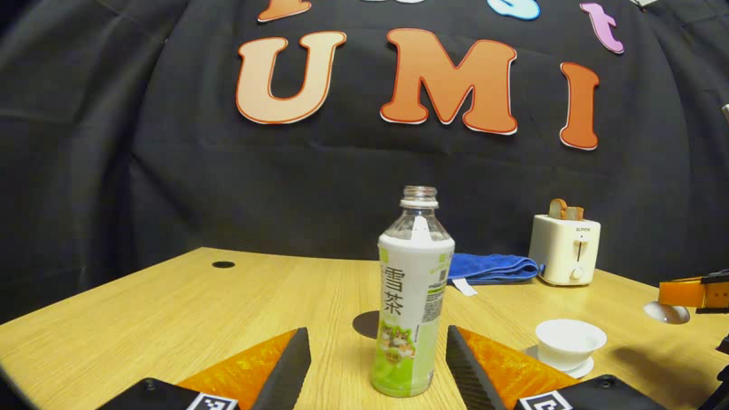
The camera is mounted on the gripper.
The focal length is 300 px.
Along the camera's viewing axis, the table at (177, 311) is 12.8 inches out.
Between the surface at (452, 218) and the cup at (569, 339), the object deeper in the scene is the surface at (452, 218).
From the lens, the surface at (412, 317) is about 7.9 inches away.
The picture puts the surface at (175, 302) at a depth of 13.9 inches.
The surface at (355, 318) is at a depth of 15.4 inches.
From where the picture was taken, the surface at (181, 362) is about 8.4 inches away.
